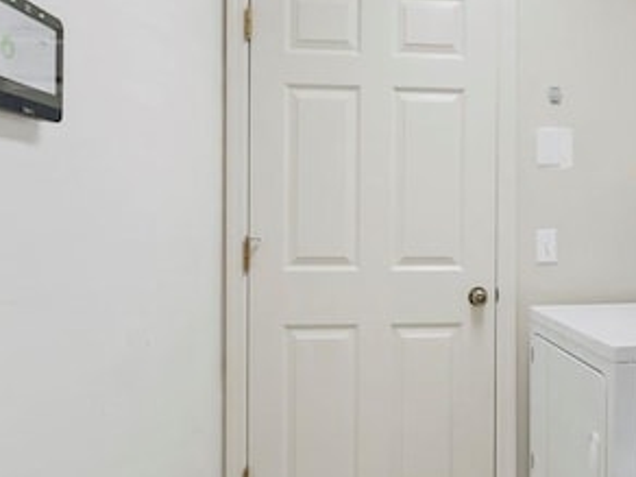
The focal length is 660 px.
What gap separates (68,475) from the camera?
4.00 ft

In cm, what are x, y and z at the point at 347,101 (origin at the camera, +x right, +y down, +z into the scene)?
(11, -46, 224)

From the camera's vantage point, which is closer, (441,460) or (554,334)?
(554,334)

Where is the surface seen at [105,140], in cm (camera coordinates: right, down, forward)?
(-39, -19, 138)

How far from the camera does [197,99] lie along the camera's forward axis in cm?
200

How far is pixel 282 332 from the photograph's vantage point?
7.50 feet

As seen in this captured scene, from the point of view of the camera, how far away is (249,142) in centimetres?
226

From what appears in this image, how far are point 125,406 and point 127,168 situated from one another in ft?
1.61

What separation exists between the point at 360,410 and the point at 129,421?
37.7 inches

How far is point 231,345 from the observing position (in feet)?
7.45

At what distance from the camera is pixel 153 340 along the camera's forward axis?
64.1 inches

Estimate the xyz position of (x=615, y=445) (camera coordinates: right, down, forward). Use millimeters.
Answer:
(667, 468, 1384)

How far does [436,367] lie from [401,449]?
31 centimetres

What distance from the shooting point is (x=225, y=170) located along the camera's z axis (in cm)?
227

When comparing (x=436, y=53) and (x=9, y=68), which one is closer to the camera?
(x=9, y=68)

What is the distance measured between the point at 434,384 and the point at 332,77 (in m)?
1.10

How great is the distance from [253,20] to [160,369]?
1.20 metres

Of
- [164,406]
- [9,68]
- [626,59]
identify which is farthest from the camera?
[626,59]

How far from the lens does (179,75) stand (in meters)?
1.83

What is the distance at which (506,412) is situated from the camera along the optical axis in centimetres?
219

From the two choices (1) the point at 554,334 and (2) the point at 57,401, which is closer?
(2) the point at 57,401

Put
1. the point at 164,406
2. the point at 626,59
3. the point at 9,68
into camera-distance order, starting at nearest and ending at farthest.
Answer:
the point at 9,68, the point at 164,406, the point at 626,59

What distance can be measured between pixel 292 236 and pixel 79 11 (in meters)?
1.14
